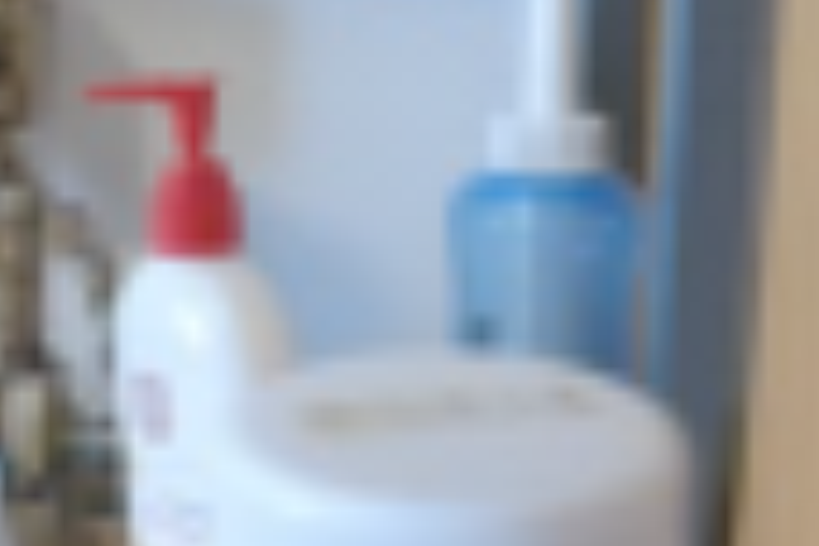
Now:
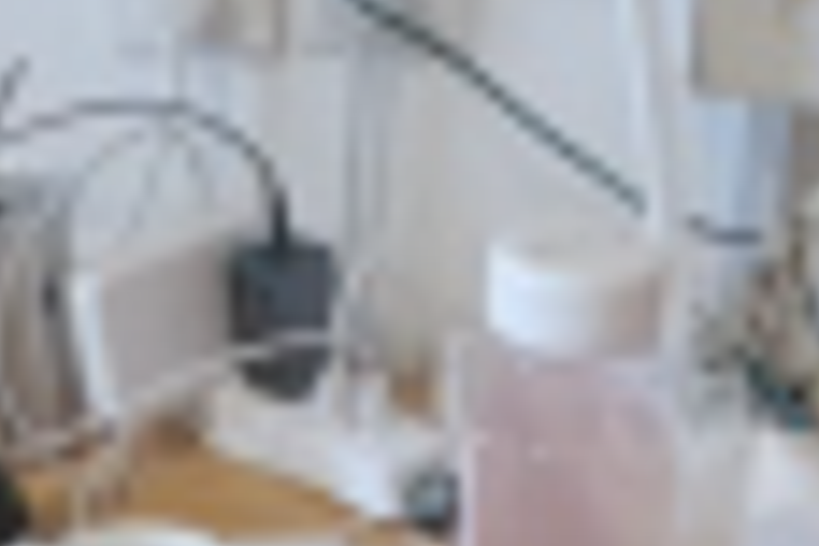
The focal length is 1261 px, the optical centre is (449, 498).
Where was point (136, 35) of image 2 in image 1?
out of view
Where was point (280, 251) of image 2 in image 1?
out of view
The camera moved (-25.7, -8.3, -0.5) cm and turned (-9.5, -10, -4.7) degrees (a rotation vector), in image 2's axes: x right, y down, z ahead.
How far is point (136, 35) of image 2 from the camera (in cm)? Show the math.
Match in image 1: out of view, so can't triangulate
Estimated depth ≈ 55.8 cm
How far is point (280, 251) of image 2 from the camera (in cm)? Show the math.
Match in image 1: out of view, so can't triangulate
Estimated depth ≈ 51.5 cm
